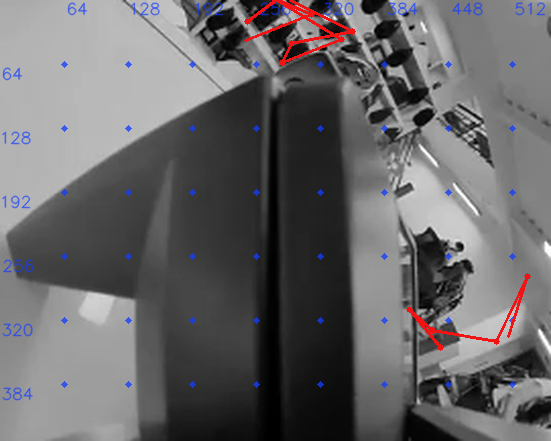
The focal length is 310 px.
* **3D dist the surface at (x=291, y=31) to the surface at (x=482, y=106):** 259 cm
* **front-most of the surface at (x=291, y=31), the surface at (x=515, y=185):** the surface at (x=291, y=31)
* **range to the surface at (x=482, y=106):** 333 cm
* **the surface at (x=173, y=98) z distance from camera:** 26 cm
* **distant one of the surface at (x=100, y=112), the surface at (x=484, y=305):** the surface at (x=484, y=305)
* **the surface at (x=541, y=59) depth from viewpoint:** 214 cm
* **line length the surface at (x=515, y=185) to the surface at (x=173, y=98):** 510 cm
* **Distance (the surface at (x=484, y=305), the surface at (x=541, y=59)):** 422 cm
